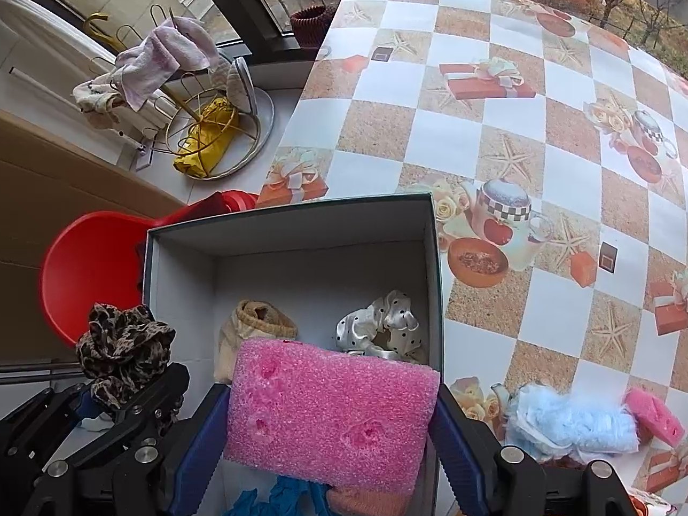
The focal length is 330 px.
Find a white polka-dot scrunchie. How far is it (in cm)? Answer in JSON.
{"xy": [382, 325], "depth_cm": 23.5}
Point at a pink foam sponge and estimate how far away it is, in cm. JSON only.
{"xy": [331, 413], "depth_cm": 10.4}
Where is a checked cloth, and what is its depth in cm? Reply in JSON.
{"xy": [540, 151], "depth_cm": 24.1}
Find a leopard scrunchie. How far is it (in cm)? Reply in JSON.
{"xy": [123, 349], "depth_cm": 13.7}
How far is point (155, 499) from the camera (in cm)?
6.0
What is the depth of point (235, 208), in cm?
60.2
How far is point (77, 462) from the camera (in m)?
0.092
